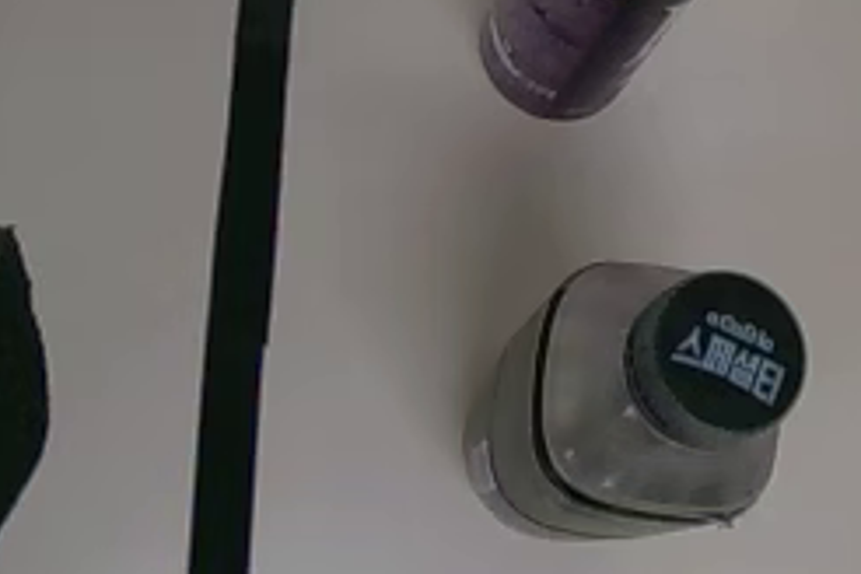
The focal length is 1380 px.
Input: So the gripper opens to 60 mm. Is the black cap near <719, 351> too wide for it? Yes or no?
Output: No.
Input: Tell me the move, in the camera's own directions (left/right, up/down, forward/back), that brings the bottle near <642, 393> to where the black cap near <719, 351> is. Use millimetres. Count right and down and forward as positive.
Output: +18, -10, +0
